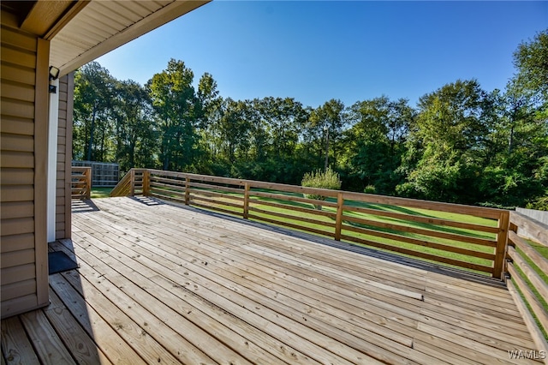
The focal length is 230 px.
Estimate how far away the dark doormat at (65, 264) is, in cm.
231.1
